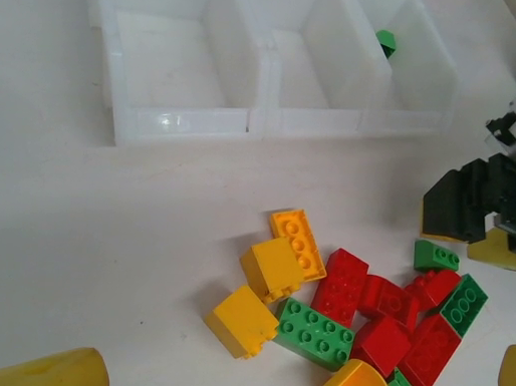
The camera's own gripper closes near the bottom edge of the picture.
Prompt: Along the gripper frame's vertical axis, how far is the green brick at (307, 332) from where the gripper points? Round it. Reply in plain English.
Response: In the gripper's own frame, the vertical correction needed to align with the green brick at (307, 332) is 5 in down.

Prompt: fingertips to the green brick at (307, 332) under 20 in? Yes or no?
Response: Yes

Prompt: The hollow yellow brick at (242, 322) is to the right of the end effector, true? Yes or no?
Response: No

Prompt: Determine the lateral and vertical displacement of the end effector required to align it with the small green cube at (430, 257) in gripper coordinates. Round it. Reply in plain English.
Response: To center the small green cube at (430, 257) on the tool axis, the gripper moves 5 in to the right and 5 in down.

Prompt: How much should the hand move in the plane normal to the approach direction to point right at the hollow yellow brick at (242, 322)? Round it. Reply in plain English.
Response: Move the gripper 2 in to the left and 4 in down.

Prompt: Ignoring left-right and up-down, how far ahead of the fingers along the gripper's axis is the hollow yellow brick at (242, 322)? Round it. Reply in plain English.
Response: Approximately 6 in.

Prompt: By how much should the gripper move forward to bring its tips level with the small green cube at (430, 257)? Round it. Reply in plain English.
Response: I'd say 10 in.

